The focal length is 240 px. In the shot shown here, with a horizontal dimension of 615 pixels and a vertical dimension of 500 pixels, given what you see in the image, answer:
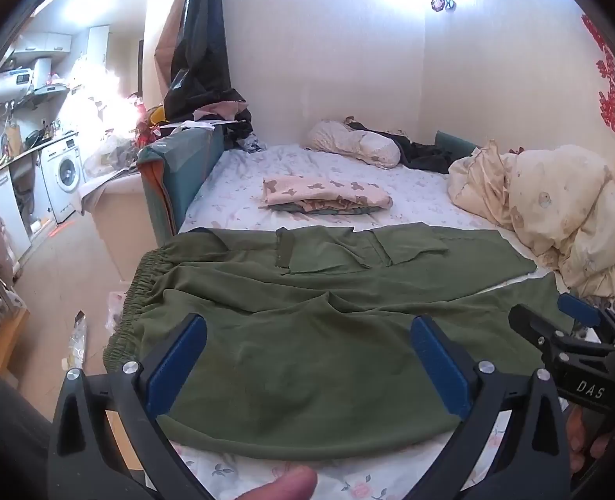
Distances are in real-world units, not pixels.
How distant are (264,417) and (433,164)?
1.37 meters

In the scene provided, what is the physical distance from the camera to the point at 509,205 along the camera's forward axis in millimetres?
608

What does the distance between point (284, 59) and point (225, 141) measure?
0.71 metres

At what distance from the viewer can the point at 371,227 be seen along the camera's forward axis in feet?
1.98

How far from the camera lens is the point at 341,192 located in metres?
0.62

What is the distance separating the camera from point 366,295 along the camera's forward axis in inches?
15.27

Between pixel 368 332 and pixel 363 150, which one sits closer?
pixel 368 332

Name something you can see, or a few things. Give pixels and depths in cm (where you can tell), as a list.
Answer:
- bed (384, 190)
- cream duvet (548, 214)
- folded beige cloth (326, 193): 60.3 cm

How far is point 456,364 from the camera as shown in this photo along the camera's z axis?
6.7 cm

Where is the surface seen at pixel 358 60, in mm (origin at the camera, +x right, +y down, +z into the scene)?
(364, -1351, 1301)

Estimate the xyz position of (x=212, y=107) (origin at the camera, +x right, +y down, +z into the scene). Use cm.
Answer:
(-45.3, -68.0, 94.2)

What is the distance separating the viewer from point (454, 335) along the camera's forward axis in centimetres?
30.4

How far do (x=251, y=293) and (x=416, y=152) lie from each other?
4.446ft

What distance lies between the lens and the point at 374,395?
0.791ft

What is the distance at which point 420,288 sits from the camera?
1.338ft

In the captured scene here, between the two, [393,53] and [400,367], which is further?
[393,53]

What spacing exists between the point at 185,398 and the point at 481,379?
0.27 m

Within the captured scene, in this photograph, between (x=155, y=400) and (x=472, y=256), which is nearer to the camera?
(x=155, y=400)
